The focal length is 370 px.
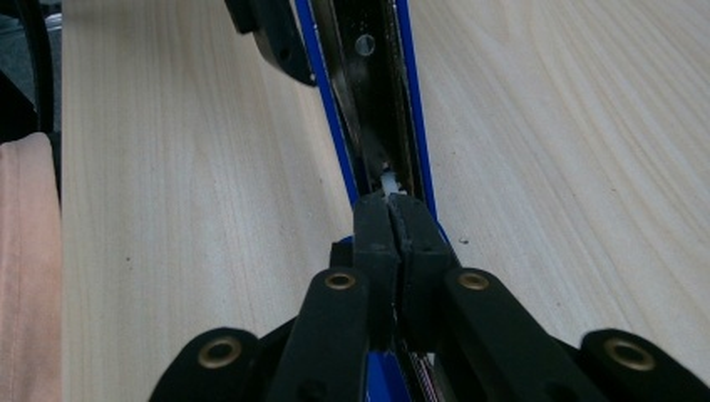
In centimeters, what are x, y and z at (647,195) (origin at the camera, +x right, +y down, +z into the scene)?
(13.1, -0.2, 16.1)

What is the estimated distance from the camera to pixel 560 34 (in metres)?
0.197

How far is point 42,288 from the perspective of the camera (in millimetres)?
159

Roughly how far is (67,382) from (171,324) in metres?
0.043

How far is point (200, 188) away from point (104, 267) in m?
0.052

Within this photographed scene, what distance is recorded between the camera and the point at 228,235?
161 mm

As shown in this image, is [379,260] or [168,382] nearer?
[168,382]

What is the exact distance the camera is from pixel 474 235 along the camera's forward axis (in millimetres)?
157

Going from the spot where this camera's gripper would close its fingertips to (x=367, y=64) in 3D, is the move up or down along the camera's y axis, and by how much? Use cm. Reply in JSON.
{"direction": "up", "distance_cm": 4.2}

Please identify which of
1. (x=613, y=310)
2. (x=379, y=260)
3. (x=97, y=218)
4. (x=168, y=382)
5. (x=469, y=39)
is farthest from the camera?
(x=469, y=39)

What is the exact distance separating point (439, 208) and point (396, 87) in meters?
0.076

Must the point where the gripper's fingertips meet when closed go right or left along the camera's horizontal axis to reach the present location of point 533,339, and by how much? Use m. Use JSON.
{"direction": "right", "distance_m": 0.019}

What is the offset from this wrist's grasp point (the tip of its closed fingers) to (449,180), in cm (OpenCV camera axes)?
(3.5, -1.6, 5.5)

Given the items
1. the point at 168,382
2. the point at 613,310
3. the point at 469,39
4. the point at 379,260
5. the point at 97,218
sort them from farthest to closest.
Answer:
the point at 469,39
the point at 97,218
the point at 613,310
the point at 379,260
the point at 168,382

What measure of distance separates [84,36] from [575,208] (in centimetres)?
27.5

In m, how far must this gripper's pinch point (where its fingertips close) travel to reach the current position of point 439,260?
0.039

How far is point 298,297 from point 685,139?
0.193 meters

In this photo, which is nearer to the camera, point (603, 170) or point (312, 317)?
point (312, 317)

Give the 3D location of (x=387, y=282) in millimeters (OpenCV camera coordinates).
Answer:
(7, 17, 75)

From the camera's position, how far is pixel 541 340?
5.6 centimetres

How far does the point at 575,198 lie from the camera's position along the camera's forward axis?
0.162 metres

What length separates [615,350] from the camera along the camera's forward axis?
0.056 m

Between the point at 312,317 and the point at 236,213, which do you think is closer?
the point at 312,317

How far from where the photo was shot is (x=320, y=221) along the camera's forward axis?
0.162m

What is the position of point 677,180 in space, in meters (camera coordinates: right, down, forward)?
(0.146, -0.009, 0.163)

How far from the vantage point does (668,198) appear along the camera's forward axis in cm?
16.0

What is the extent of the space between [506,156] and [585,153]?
3.7cm
